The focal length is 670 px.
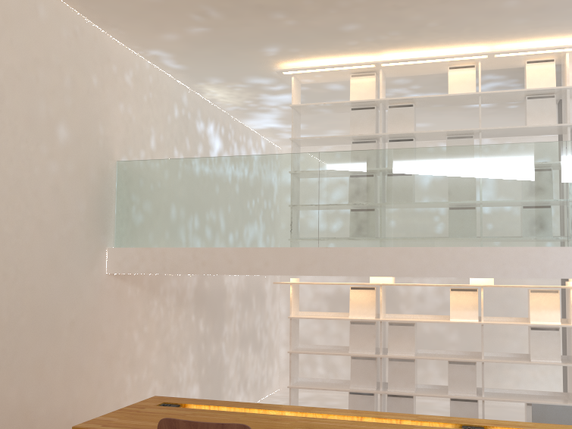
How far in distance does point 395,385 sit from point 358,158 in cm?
225

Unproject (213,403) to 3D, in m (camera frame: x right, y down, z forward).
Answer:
(-0.36, 0.93, 3.29)

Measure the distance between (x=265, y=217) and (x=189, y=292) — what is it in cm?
225

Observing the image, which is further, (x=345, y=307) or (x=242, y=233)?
(x=345, y=307)

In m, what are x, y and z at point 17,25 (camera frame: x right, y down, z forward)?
(-1.87, -1.31, 4.63)

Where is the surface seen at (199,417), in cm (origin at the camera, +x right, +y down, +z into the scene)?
(-39, 91, 297)

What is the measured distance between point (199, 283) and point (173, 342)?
912 millimetres

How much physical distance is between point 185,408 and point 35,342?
6.74 feet

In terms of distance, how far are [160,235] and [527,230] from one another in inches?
115

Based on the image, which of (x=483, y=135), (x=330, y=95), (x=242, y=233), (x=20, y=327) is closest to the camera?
(x=20, y=327)

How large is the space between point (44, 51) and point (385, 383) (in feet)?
13.8

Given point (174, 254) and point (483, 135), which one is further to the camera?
point (483, 135)

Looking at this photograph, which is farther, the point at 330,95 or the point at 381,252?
the point at 330,95

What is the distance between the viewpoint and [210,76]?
23.1 feet

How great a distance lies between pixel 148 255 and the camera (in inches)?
221

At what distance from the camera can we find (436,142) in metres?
10.3

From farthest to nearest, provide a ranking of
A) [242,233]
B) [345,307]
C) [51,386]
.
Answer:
[345,307]
[242,233]
[51,386]

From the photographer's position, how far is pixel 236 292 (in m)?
8.85

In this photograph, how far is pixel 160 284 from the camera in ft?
22.0

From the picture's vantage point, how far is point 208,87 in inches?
293

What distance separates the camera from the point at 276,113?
8614mm

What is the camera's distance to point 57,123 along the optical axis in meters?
5.06

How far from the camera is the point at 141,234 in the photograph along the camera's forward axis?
5.76 meters
